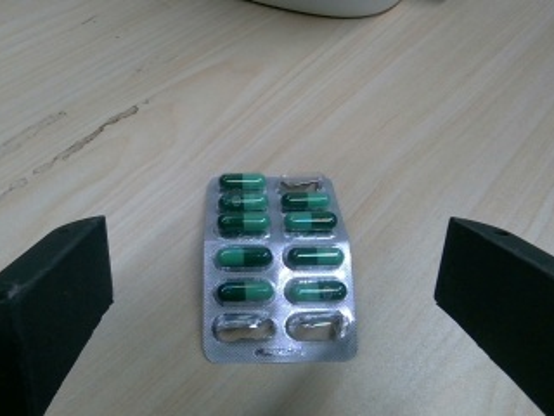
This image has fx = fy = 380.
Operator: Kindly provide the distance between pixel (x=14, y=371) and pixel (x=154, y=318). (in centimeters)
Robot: 8.8
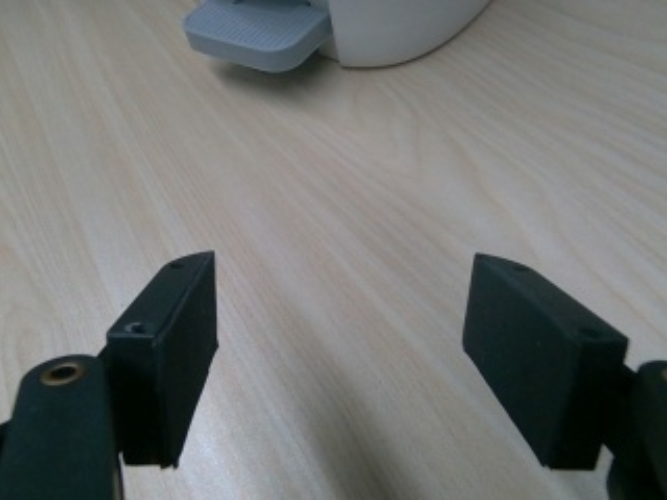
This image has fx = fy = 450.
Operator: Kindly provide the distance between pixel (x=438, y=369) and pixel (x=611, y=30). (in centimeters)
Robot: 18.0
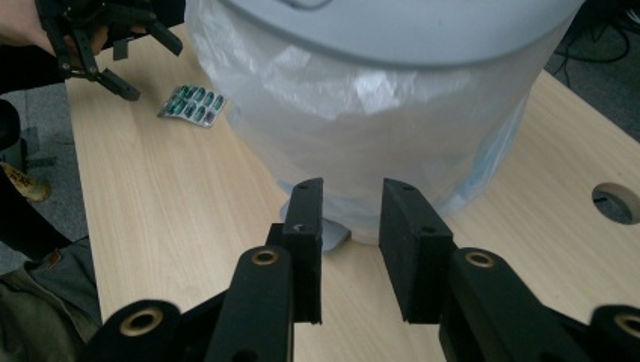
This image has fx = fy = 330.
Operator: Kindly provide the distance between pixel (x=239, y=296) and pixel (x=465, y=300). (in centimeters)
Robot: 4.3
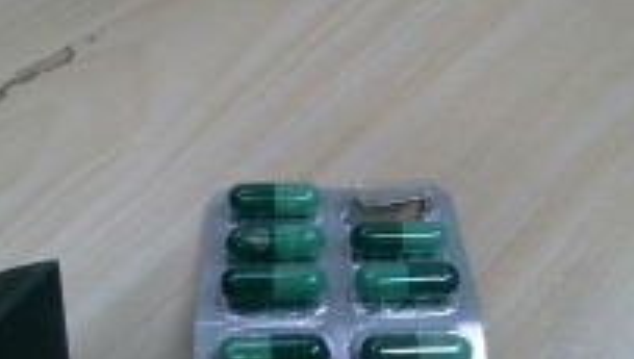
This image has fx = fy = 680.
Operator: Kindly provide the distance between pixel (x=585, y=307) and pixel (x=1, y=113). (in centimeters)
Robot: 15.1
